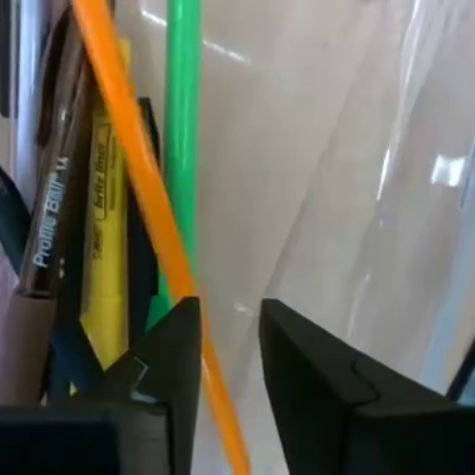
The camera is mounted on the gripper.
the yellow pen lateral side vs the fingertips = left
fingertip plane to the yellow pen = 2.1 cm
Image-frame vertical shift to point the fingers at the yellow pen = up
